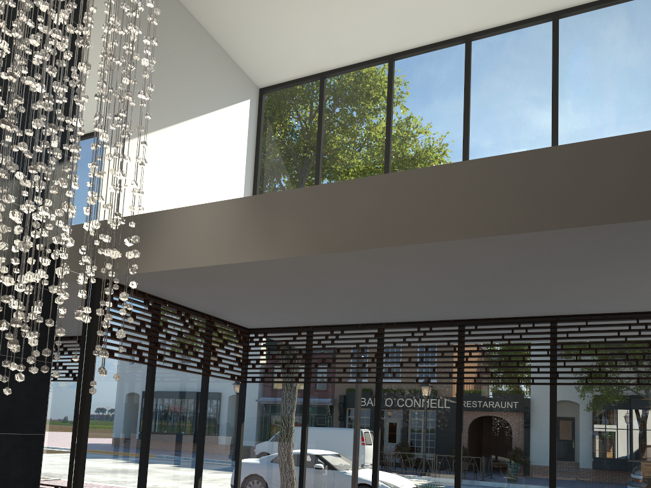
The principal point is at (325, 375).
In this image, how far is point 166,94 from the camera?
5.47 meters

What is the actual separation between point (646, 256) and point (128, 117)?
4.42 metres

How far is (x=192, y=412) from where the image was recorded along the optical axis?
582 centimetres

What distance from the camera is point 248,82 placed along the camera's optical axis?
268 inches

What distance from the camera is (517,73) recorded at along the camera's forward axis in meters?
5.65

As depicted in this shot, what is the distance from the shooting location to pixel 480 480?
5.35m

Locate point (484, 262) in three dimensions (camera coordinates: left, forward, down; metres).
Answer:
(-1.07, 3.71, -0.77)

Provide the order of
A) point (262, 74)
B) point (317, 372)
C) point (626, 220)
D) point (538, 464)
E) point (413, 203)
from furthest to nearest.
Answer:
1. point (262, 74)
2. point (317, 372)
3. point (538, 464)
4. point (413, 203)
5. point (626, 220)

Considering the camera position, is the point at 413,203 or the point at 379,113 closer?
the point at 413,203

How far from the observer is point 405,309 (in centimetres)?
520

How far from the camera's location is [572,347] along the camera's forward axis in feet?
16.8

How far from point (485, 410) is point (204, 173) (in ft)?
12.8

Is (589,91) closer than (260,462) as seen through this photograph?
Yes

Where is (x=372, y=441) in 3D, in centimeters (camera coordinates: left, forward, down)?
(-51, 586, 71)

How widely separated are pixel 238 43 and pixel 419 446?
4.94 meters

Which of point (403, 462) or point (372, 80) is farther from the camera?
point (372, 80)

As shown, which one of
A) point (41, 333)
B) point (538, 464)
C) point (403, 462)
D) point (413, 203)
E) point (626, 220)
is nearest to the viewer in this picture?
point (626, 220)

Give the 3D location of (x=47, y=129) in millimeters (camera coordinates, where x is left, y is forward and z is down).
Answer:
(1264, 2497, -1120)

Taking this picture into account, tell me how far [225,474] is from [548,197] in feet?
15.0

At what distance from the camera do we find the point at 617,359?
489 cm

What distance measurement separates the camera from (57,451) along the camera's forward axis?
14.2ft

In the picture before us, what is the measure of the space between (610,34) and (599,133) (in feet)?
3.25

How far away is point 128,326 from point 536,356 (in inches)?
150
